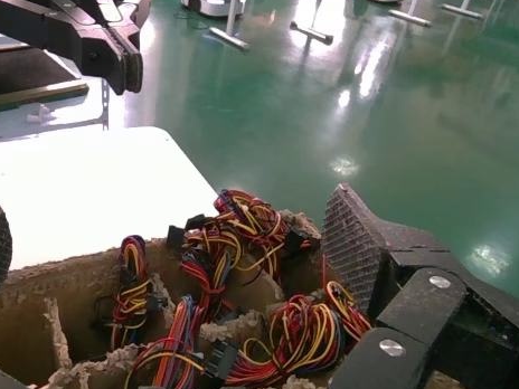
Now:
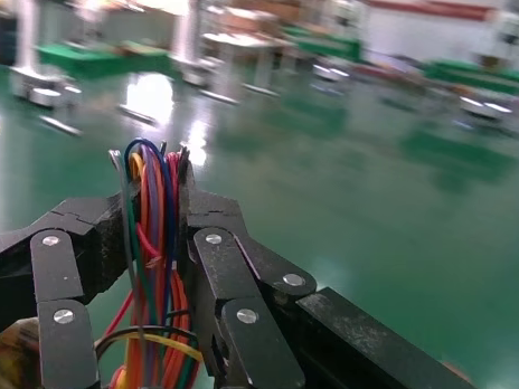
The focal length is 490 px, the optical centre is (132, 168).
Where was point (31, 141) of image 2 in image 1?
[193, 52]
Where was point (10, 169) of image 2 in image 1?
[175, 78]
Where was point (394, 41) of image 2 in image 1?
out of view
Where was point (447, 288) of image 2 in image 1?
out of view
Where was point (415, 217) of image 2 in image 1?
out of view
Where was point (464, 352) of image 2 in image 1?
out of view
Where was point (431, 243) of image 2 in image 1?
out of view
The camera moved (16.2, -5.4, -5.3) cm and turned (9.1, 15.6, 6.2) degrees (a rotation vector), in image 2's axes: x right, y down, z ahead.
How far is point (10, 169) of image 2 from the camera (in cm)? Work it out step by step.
In image 1: (175, 78)
Lens distortion: small
With the camera's turn undone = (175, 78) rotated by (-9.1, -15.6, -6.2) degrees = (35, 160)
Disparity in x = 35 - 10 = 25 px
Pixels from centre = 35 - 132 = -97 px
Depth = (focal length · move right - pixels from centre · move ahead) / disparity = (490 · 16.2 - (-97) · (-5.3)) / 25 = (7938 - 514.1) / 25 = 7423.9 / 25 = 297.0 cm
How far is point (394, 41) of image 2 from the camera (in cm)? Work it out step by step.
In image 1: out of view, so can't triangulate
Estimated depth ≈ 543.1 cm
